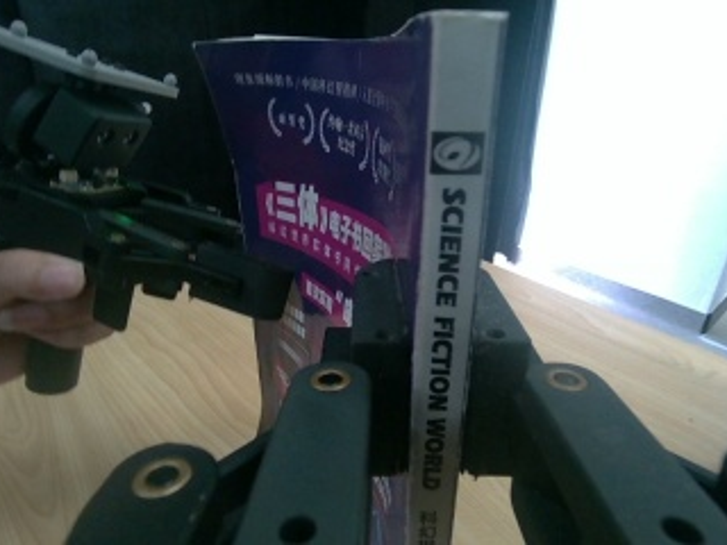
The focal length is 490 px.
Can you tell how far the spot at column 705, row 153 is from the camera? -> 1.57 meters.
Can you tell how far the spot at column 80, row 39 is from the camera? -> 1.05 meters.
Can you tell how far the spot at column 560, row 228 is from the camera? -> 1.99 meters.
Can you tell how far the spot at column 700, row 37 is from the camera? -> 1.50 meters.
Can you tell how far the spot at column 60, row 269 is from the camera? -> 0.19 meters.
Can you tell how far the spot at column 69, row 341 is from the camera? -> 0.24 meters.
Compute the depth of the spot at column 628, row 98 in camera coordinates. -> 1.68 meters.
